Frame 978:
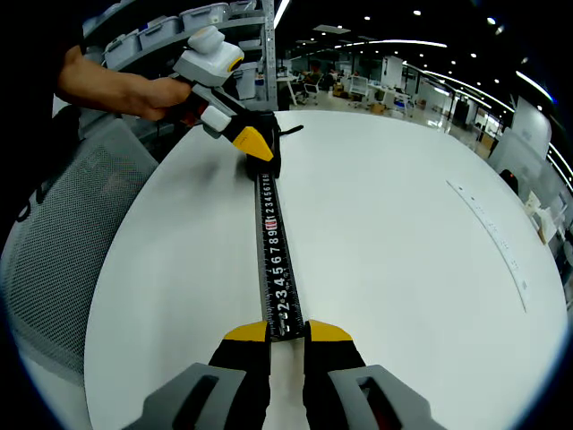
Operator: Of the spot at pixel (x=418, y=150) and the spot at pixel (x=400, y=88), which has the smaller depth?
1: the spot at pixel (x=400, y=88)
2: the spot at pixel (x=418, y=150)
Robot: 2
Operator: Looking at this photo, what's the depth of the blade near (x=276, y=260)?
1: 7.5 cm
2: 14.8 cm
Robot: 2
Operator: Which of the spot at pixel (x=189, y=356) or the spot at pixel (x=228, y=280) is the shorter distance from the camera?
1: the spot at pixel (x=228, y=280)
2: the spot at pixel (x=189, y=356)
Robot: 2
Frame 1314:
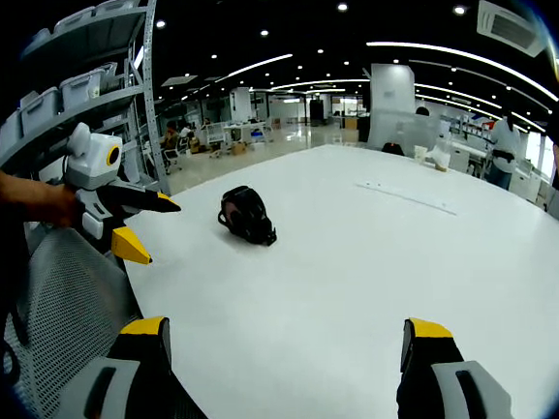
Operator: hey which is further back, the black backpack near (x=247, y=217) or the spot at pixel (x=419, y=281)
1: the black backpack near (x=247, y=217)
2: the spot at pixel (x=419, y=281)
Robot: 1
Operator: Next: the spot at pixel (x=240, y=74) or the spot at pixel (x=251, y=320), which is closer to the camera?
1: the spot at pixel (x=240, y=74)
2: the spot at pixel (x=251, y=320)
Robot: 2
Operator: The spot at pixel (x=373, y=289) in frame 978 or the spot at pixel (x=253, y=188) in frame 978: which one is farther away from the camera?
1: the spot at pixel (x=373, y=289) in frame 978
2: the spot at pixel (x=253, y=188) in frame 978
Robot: 2
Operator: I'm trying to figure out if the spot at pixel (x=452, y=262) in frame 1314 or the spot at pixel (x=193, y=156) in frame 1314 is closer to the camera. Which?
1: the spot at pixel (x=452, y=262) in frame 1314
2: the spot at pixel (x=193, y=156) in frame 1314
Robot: 1
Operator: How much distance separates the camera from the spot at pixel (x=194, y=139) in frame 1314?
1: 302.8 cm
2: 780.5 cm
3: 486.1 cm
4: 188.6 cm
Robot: 3
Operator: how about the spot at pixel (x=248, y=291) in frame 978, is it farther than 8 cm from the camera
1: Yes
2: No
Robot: 1
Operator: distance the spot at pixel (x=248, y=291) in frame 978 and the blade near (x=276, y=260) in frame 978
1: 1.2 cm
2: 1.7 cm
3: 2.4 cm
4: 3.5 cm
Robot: 4
